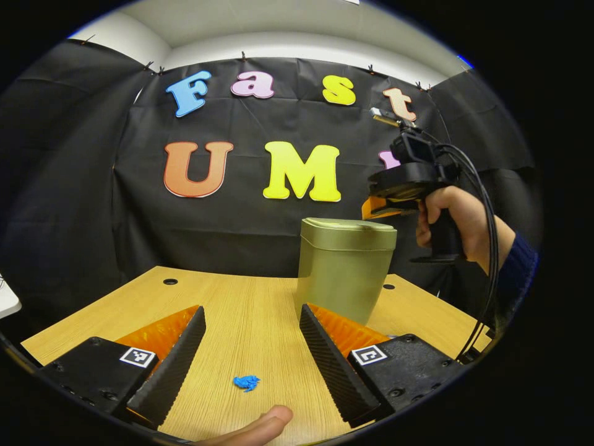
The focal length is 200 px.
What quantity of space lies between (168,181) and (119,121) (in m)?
0.46

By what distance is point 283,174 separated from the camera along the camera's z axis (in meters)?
0.79

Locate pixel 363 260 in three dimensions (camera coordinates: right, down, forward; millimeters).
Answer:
(126, 76, 348)

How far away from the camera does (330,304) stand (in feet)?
1.15

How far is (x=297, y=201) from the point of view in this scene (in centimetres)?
79.8

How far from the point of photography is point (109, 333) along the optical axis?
0.609ft

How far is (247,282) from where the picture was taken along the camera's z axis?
0.61 metres

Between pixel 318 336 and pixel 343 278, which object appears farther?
pixel 343 278

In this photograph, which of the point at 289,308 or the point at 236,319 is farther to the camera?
the point at 289,308

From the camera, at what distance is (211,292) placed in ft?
1.63

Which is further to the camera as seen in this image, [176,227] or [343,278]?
[176,227]

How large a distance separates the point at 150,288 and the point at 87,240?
36.6cm

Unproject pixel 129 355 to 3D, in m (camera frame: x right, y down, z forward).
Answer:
(-0.066, 0.066, 0.042)

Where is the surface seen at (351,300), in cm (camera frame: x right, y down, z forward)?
(11.4, 16.8, 35.5)

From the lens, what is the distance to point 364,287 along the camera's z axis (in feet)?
1.17

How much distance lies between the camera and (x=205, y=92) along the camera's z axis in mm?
697

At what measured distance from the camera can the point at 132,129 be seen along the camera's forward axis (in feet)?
1.87

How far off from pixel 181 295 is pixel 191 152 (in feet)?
2.09

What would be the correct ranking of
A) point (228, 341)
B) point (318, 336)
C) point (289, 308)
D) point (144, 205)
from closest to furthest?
point (318, 336), point (228, 341), point (289, 308), point (144, 205)

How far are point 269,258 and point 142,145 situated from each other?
0.80 m

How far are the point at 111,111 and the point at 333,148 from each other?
104.7 cm

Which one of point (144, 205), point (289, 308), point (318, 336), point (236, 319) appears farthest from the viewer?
point (144, 205)

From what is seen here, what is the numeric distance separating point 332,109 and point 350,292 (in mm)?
935
